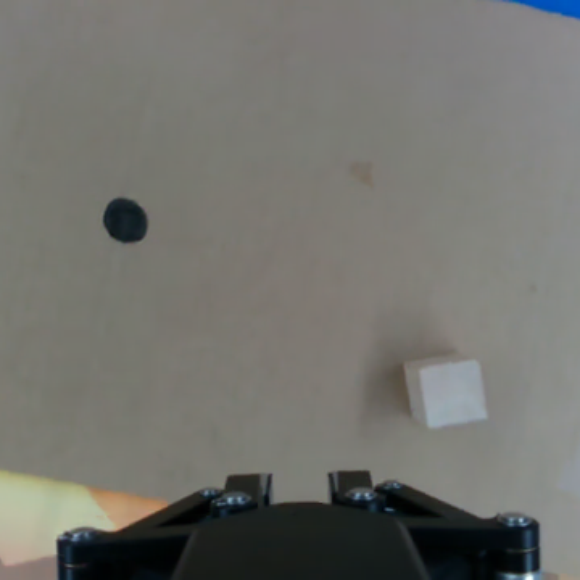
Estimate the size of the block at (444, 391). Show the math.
Actual size ~ 3.5 cm
Edge pixels: (410, 397), (482, 385)
Size in pixels = sqrt((482 - 410)**2 + (397 - 385)**2) = 73 px
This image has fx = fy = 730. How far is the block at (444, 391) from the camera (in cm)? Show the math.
Distance from the camera = focal length * actual size / size in pixels = 730 * 3.5 / 73 = 35.0 cm
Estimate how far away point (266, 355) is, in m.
0.37
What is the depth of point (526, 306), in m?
0.39
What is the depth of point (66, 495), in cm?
36.7
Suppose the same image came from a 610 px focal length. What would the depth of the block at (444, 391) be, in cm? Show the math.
Distance from the camera = focal length * actual size / size in pixels = 610 * 3.5 / 73 = 29.2 cm
